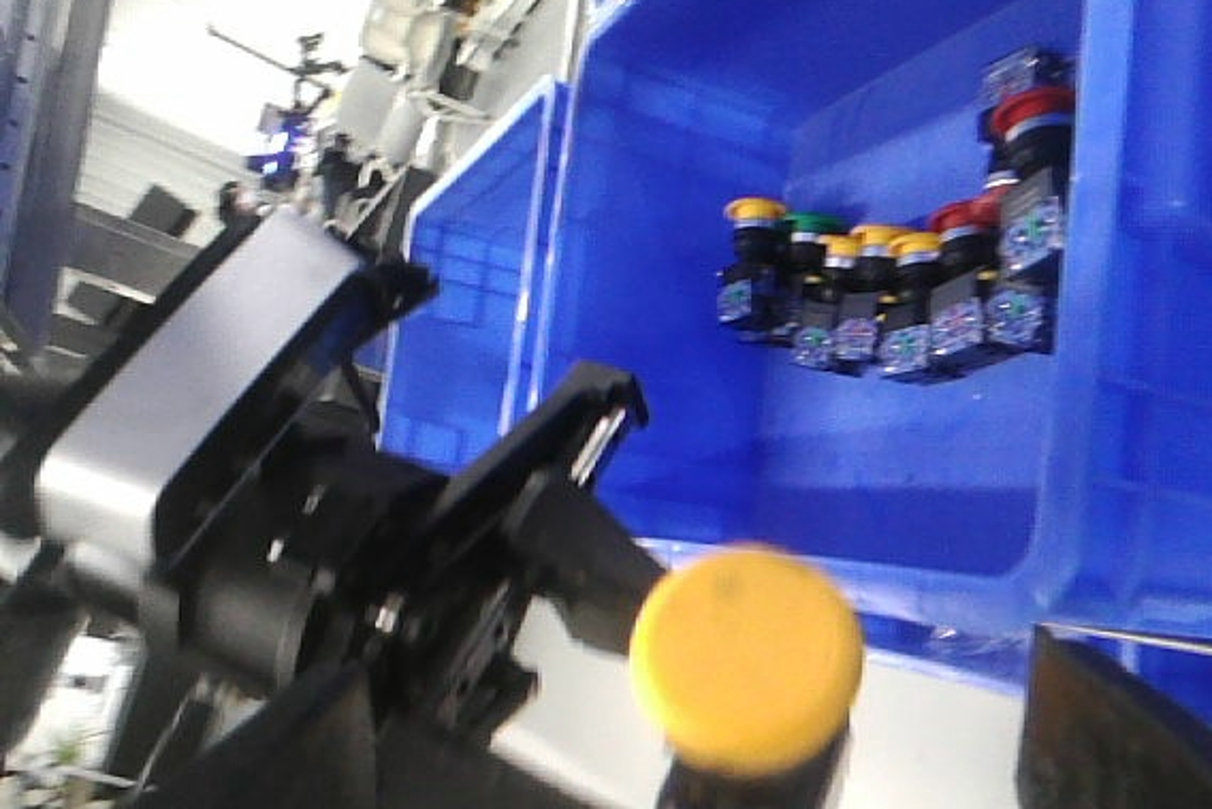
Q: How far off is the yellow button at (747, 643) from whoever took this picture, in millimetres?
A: 172 mm
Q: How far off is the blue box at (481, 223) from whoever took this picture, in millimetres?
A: 1032 mm
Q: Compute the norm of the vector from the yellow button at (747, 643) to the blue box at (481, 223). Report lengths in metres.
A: 0.918 m
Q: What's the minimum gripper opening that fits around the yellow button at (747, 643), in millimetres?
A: 38 mm
